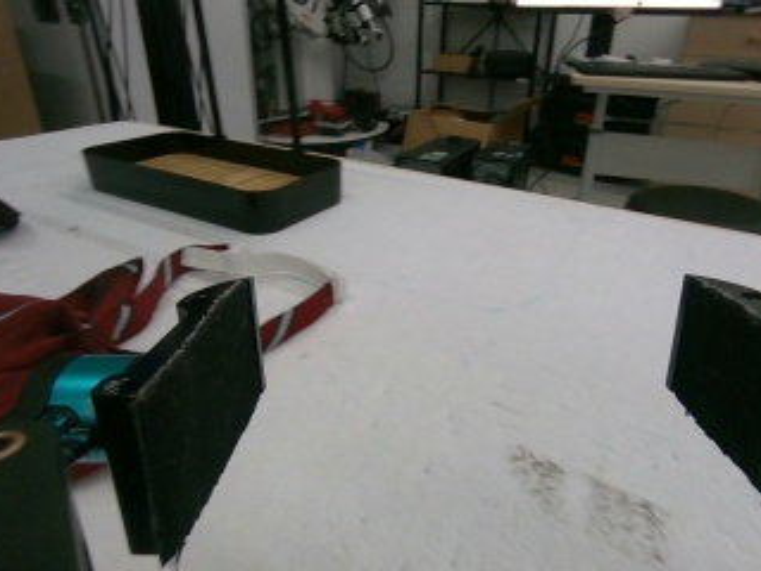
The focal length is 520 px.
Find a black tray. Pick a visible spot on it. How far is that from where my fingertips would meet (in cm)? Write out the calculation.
Where the fingertips would meet: at (452, 314), depth: about 11.2 cm
Black tray: at (255, 208), depth: about 33.5 cm
Ahead = object depth - fingertip depth = 33.5 - 11.2 = 22.3 cm
Right of the fingertips: about -11.0 cm
Down from the fingertips: about -5.6 cm
Straight-line distance = sqrt(ahead^2 + right^2 + down^2) = sqrt(22.3^2 + (-11.0)^2 + (-5.6)^2) = 25.5 cm
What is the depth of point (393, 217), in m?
0.379
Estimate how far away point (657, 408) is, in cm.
20.4
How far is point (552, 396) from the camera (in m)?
0.208
